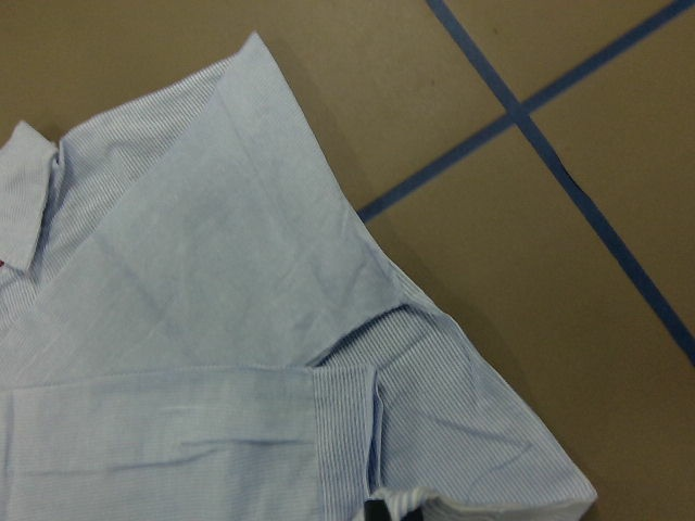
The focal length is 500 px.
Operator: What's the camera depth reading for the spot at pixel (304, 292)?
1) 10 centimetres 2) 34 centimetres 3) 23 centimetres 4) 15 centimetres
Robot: 2) 34 centimetres
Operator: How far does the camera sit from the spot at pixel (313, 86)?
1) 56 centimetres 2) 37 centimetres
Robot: 2) 37 centimetres
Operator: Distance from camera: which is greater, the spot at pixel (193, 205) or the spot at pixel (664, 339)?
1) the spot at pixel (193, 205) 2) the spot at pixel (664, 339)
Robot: 1) the spot at pixel (193, 205)
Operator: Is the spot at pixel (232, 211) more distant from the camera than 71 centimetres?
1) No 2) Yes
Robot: 1) No
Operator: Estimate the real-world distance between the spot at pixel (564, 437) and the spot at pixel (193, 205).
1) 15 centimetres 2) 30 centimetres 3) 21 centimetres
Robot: 2) 30 centimetres
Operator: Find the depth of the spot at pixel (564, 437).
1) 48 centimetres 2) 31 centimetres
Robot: 2) 31 centimetres
